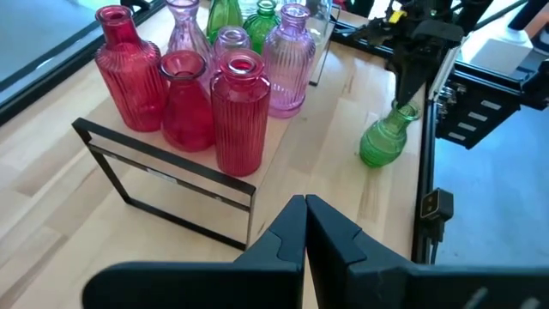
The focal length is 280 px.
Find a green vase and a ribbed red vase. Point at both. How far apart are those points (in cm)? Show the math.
Green vase: at (383, 136), depth ≈ 46.9 cm
Ribbed red vase: at (241, 84), depth ≈ 22.2 cm
Offset in the image plane ≈ 21.1 cm
Depth offset = 46.9 - 22.2 = 24.7 cm
Distance = √(offset in the image plane² + depth offset²) = √(21.1² + 24.7²) = 32.5 cm
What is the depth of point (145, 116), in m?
0.304
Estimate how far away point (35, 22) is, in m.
1.951
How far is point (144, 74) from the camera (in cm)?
26.4
